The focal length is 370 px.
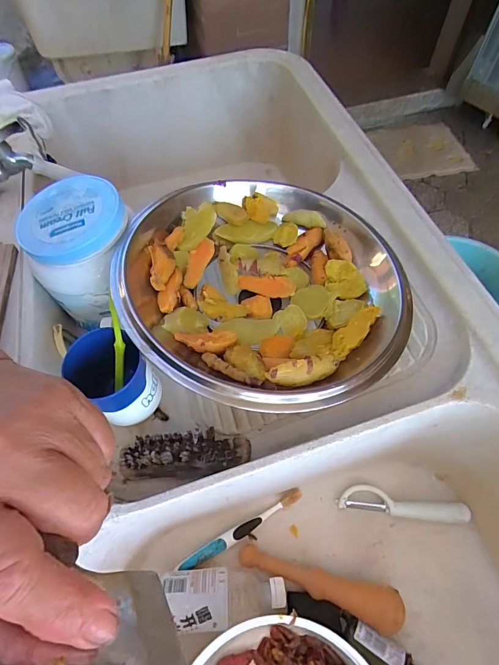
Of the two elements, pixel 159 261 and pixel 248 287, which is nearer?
pixel 159 261

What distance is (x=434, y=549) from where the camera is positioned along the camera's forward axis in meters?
0.468

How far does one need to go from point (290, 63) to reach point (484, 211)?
1191 millimetres

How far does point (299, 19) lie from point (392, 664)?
191.6 centimetres

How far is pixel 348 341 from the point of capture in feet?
1.285

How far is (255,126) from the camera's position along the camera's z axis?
798 mm

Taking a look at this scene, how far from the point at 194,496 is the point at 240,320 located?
19.0 cm

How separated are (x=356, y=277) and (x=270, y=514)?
0.326 m

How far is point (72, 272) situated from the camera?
1.354 feet

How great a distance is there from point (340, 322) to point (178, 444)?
0.227 m

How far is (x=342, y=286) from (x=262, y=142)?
0.516 metres

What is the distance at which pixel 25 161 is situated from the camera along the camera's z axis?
50.0cm

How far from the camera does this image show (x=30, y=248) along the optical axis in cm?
40.2

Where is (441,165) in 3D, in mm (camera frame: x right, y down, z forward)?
(859, -747, 1668)

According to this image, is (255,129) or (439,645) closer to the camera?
(439,645)

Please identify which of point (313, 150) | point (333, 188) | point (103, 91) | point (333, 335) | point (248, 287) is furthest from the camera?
point (313, 150)

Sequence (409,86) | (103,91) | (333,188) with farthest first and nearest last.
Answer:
(409,86), (103,91), (333,188)

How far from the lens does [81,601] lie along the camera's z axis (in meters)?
0.124

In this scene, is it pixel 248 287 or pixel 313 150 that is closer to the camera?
pixel 248 287

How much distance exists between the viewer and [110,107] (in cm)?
71.8

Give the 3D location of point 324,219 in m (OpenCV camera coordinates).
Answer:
(0.099, -0.149, 0.489)

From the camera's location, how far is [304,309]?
44.2 centimetres

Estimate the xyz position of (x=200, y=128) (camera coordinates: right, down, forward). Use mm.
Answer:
(-104, -431, 784)
